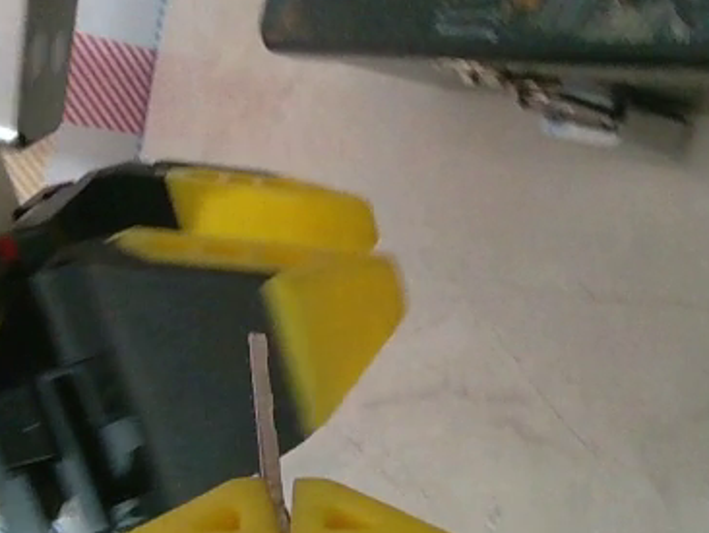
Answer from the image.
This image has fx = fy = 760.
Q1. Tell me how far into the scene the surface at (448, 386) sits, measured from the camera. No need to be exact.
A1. approx. 0.32 meters

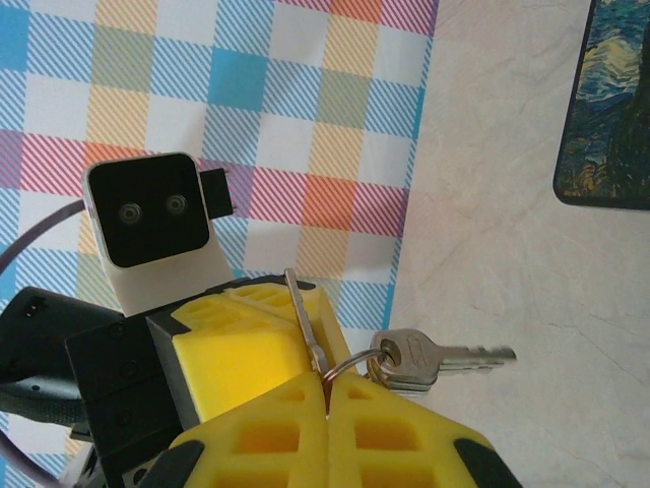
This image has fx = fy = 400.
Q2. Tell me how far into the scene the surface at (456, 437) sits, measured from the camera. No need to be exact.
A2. approx. 0.06 meters

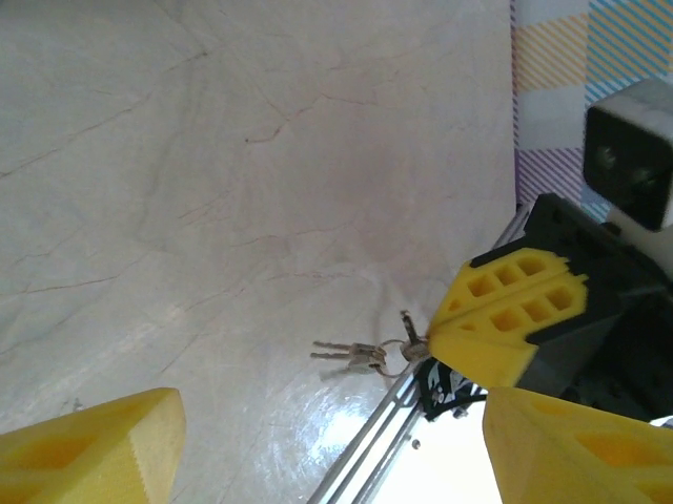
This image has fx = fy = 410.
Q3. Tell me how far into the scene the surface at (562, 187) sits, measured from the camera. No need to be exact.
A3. approx. 0.64 meters

